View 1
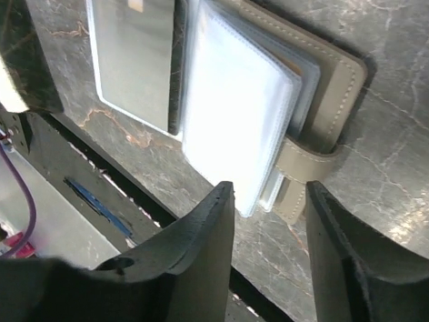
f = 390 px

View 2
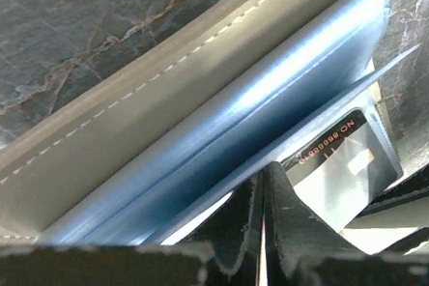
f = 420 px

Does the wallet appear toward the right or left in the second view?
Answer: left
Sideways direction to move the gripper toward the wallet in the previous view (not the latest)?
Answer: right
